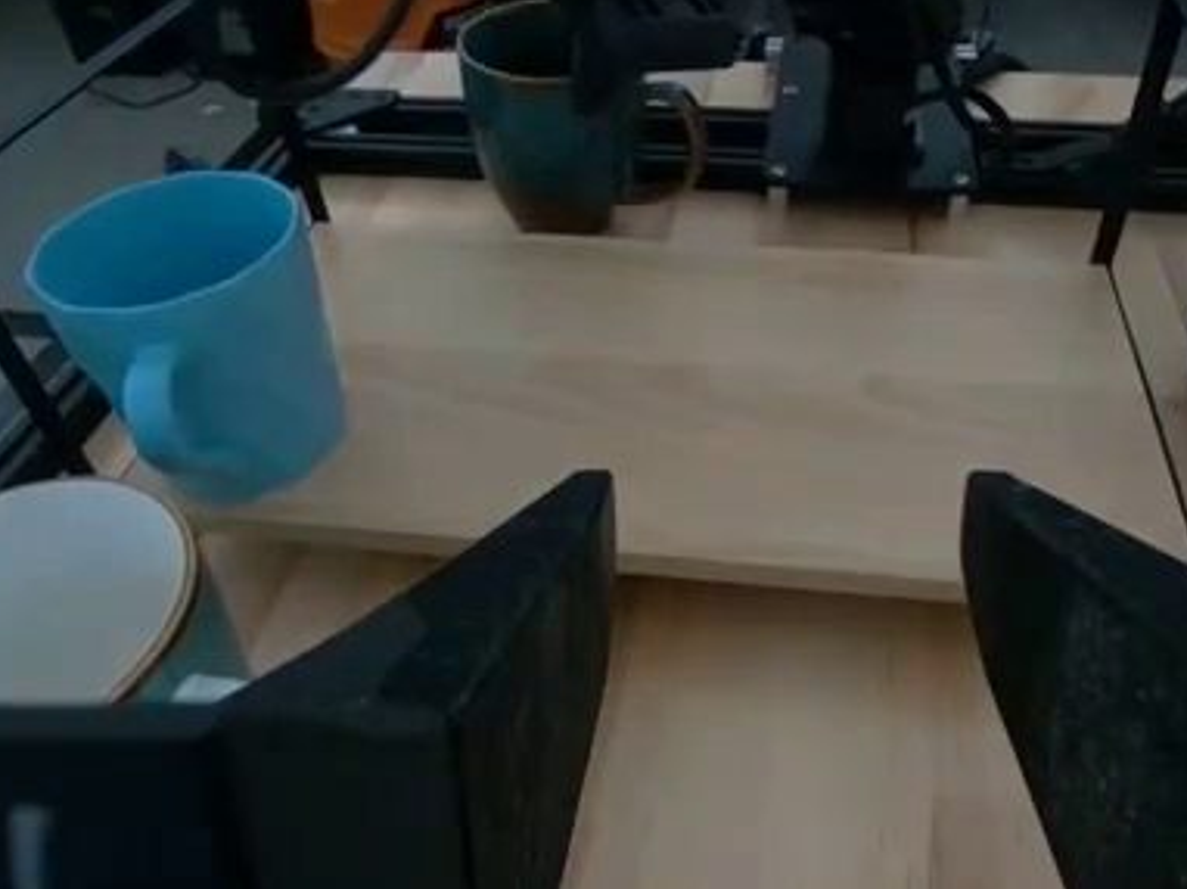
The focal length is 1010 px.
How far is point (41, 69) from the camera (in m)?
2.835
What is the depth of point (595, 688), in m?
0.095
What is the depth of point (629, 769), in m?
0.342
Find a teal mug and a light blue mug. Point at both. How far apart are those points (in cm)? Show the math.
Teal mug: at (554, 150), depth ≈ 52.5 cm
Light blue mug: at (166, 337), depth ≈ 31.5 cm
Difference in the image plane ≈ 13.4 cm
Depth difference = 52.5 − 31.5 = 21.0 cm
Straight-line distance = √(difference in the image plane² + depth difference²) = √(13.4² + 21.0²) = 24.9 cm
